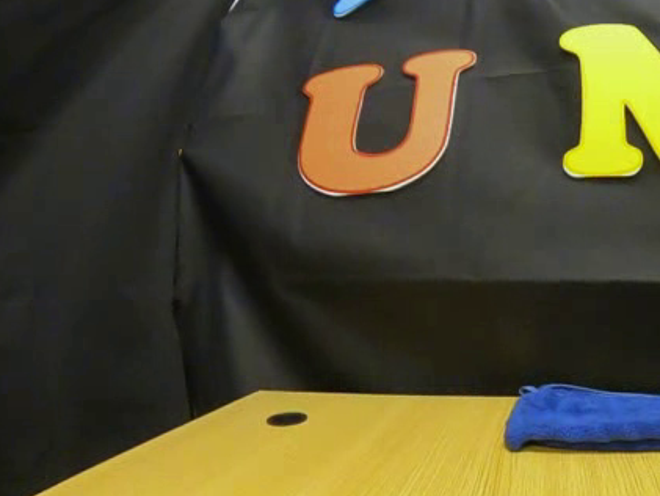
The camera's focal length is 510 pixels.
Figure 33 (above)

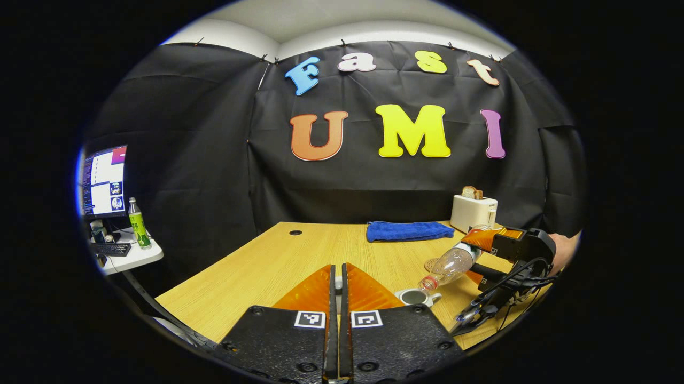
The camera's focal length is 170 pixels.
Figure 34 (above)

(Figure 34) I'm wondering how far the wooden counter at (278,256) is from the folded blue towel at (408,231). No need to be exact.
46 cm.
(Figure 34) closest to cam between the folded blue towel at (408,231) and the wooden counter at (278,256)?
The wooden counter.
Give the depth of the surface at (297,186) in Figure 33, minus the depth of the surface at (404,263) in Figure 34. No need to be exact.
43 cm.
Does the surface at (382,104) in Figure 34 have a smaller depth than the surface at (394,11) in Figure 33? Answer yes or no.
Yes.
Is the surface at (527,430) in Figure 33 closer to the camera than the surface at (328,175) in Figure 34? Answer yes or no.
Yes.
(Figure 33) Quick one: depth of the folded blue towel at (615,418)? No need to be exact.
41 cm.
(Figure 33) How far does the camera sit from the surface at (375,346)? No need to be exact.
72 cm.
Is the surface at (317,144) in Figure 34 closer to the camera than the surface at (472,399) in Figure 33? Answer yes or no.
No.
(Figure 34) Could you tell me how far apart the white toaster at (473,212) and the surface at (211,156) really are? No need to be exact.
113 cm.
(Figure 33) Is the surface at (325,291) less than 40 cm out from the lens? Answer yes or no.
No.
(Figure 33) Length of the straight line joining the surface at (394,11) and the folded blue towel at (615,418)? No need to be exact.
86 cm.
